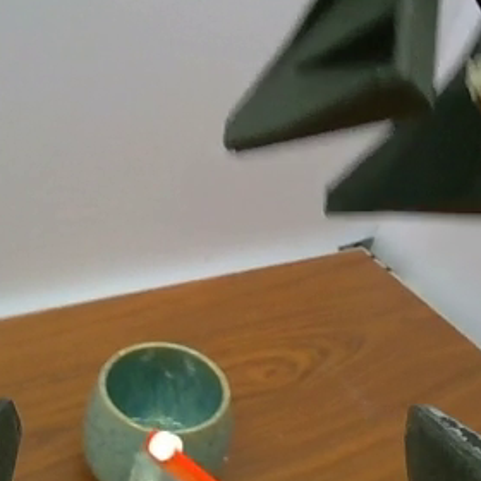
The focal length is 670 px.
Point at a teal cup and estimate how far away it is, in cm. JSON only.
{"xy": [157, 385], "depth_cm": 53.0}
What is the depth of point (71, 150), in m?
0.578
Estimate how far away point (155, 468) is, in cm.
35.4
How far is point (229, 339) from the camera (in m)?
0.663
